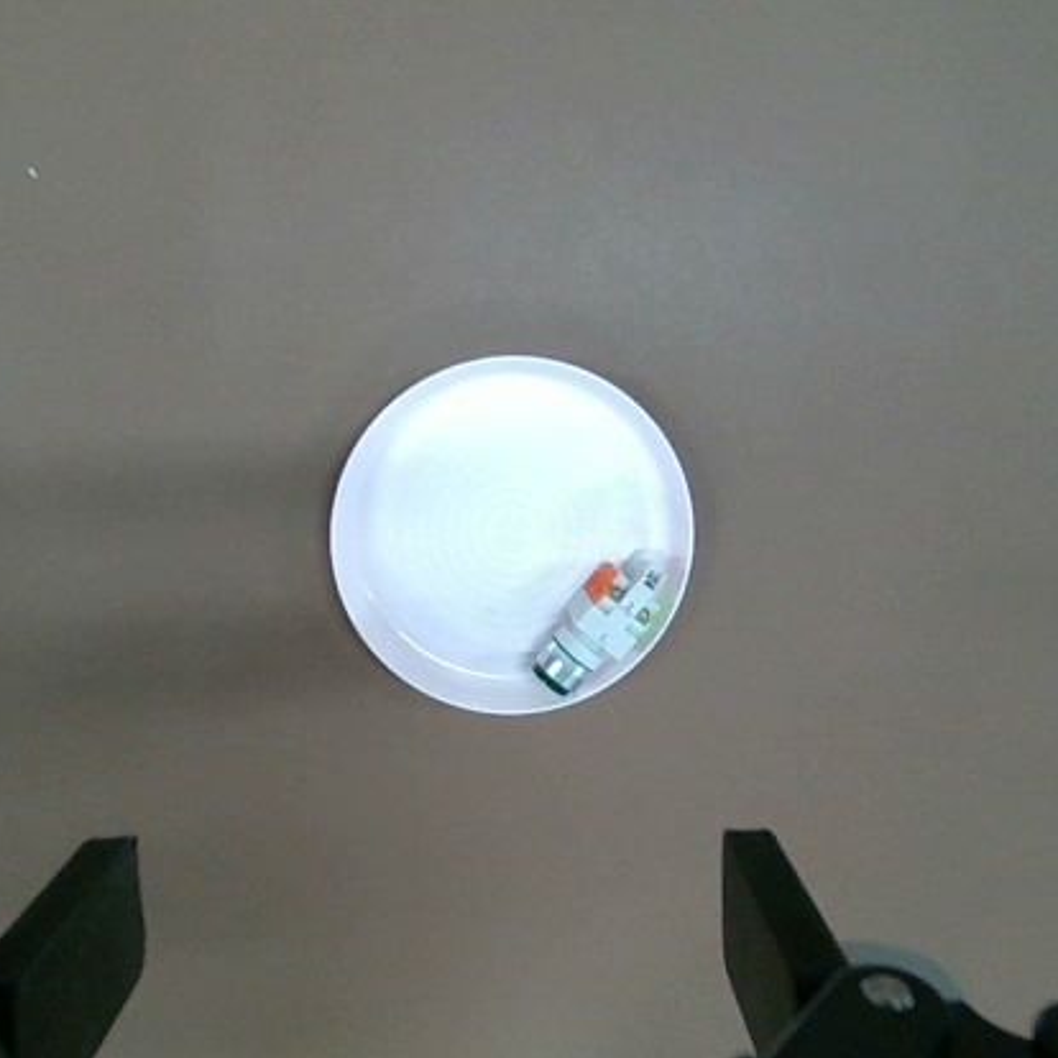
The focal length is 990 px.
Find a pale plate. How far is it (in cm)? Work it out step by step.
Location: (509, 476)
Endpoints: (384, 663), (641, 406)
Apparent size = sqrt((641 - 384)^2 + (663 - 406)^2) = 363 px
Actual size: about 18.6 cm
Depth = focal length * actual size / apparent size = 990 * 18.6 / 363 = 50.7 cm
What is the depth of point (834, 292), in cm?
51.0
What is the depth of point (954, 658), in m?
0.54
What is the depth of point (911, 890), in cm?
55.9
